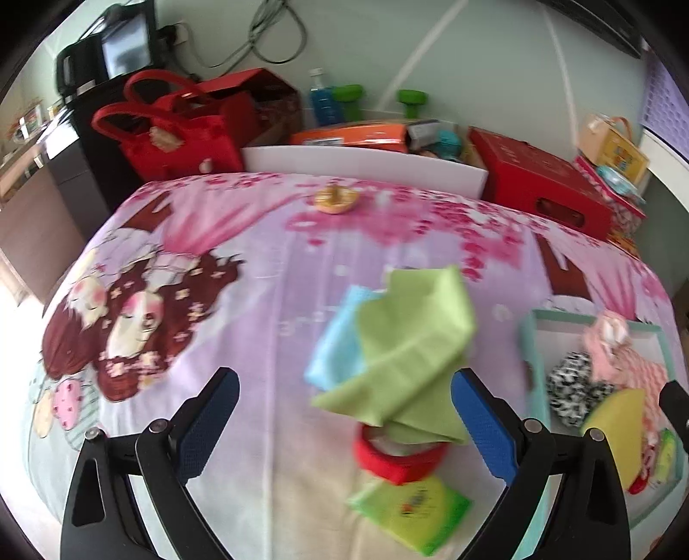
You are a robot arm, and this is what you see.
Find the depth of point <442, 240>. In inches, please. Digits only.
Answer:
11.2
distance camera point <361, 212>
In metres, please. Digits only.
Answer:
0.314
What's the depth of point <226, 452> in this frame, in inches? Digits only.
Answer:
5.9
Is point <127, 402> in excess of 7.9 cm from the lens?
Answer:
yes
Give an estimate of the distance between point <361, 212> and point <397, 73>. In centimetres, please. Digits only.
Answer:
47.4
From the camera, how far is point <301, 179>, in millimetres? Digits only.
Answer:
370
